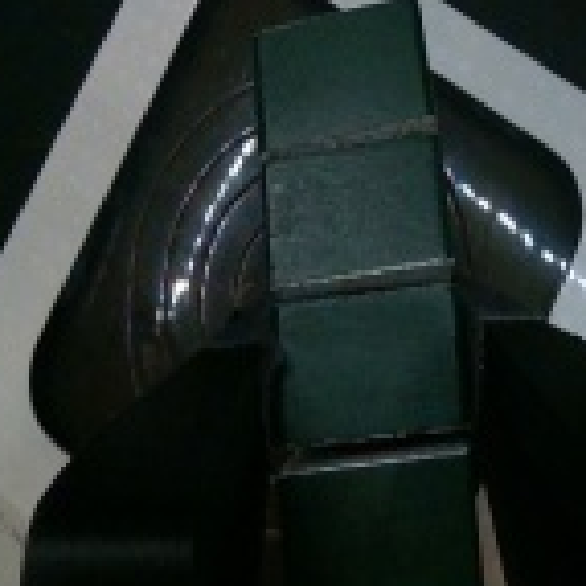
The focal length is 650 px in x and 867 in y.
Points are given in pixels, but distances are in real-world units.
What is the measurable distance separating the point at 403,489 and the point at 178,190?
0.340ft

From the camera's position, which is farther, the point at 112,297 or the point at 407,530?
the point at 112,297

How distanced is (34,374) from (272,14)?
0.103 m

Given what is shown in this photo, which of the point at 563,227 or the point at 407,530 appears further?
the point at 563,227

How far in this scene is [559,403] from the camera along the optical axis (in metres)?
0.088

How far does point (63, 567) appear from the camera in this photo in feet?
0.243

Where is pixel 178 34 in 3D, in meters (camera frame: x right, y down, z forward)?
(-0.034, -0.057, 0.188)

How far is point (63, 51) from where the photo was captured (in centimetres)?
20.4

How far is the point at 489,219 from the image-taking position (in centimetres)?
16.6

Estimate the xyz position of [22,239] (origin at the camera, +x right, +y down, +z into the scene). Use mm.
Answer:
(-78, -12, 189)

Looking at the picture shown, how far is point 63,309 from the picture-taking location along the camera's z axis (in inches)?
7.38

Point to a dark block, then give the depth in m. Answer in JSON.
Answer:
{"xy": [350, 293], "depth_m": 0.116}

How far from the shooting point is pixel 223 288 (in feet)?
0.591

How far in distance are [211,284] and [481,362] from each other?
8.8 cm

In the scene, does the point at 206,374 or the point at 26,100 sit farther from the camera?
the point at 26,100

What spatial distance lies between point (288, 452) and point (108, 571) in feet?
0.152

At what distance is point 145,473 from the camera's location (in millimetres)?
82

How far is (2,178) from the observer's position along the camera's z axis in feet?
0.667
